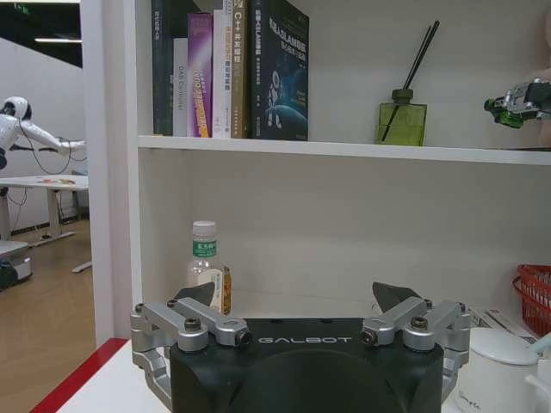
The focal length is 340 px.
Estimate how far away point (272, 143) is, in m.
0.499
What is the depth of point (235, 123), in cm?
54.7
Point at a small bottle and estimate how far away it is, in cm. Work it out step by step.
Position in the image: (405, 129)
Opposite edges: (379, 115), (426, 119)
Size in pixels = √((426 − 379)² + (119 − 115)²) = 47 px
Physical size ≈ 8.9 cm
Depth = focal length × physical size / size in pixels = 340 × 8.9 / 47 = 64.4 cm
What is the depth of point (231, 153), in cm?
75.6
